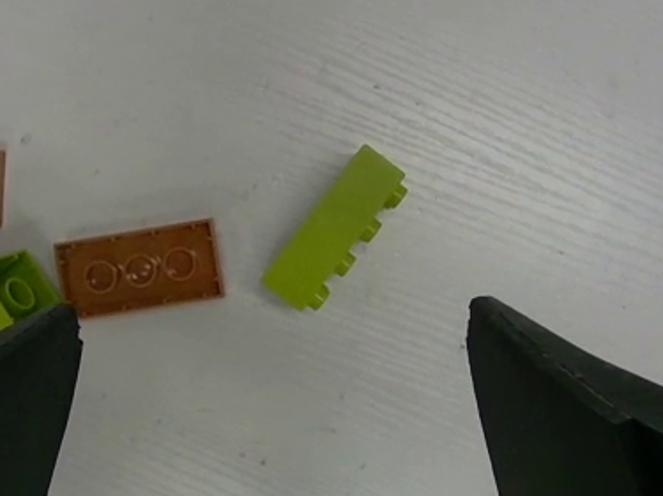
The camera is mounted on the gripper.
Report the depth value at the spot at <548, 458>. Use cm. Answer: About 10.3 centimetres
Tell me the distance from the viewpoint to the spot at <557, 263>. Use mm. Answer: About 289 millimetres
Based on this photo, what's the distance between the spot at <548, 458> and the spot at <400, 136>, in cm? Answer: About 19.7 centimetres
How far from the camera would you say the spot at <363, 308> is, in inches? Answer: About 11.3 inches
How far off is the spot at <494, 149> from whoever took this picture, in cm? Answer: About 28.7 centimetres
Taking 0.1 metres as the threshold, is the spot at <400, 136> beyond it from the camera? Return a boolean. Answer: True
